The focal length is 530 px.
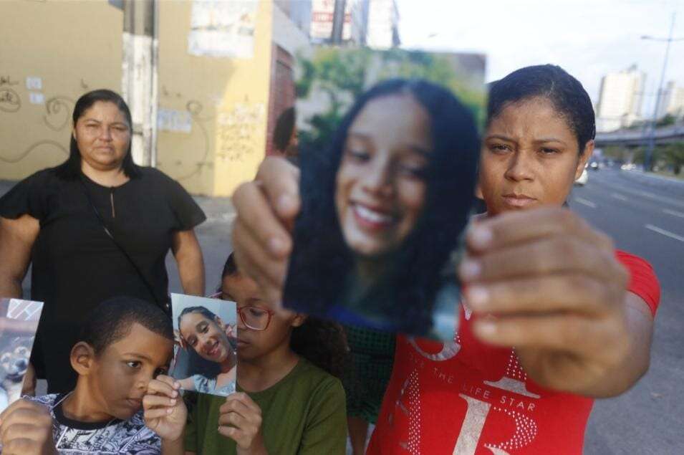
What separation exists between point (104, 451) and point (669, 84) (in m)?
79.7

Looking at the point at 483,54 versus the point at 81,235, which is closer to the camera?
the point at 483,54

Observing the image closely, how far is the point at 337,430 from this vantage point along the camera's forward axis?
137cm

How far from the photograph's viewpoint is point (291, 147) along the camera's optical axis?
0.68 m

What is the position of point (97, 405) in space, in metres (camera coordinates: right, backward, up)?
(-0.67, -1.44, -0.49)

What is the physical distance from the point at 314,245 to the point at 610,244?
0.33 m

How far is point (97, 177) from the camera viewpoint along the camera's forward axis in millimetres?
1969

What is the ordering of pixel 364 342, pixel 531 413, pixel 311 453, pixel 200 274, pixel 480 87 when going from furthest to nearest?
pixel 200 274
pixel 364 342
pixel 311 453
pixel 531 413
pixel 480 87

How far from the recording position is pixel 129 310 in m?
1.51

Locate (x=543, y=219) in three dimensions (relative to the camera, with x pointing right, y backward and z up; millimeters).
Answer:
(208, -546, 8)

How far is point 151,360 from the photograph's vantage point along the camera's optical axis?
4.60ft

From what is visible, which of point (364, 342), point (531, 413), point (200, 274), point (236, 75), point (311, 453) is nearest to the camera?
point (531, 413)

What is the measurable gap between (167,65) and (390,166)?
789 centimetres

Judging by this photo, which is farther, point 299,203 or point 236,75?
point 236,75

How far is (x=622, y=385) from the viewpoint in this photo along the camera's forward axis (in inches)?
28.6

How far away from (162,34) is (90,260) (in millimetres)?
6481

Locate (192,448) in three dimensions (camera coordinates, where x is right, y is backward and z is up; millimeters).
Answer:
(-384, -1358, -566)

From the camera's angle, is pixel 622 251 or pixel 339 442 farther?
pixel 339 442

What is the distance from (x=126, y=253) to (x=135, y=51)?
2.39m

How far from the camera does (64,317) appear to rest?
1.92m

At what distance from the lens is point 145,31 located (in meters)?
3.88

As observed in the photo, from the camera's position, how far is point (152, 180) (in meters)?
2.06

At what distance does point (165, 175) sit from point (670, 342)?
4.48 meters
